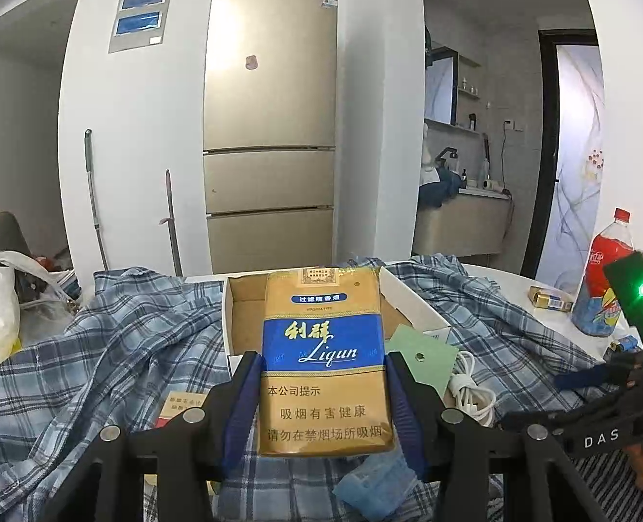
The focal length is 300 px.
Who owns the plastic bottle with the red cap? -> Can't tell from the photo.
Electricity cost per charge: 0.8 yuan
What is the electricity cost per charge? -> 0.8 yuan
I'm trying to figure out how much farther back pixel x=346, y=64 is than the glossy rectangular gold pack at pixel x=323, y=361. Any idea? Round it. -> around 138 cm
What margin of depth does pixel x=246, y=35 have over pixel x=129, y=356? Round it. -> around 62 cm
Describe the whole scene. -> A gold and blue Liqun cigarette pack is held up in front of an open cardboard box on a table covered with blue plaid cloth. Around it are a white coiled cable, a green card and a bottle with a red cap. Behind the table are a tall gold-coloured fridge, white walls and a washroom area with a sink.
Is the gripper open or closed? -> Partly open, around a cigarette pack.
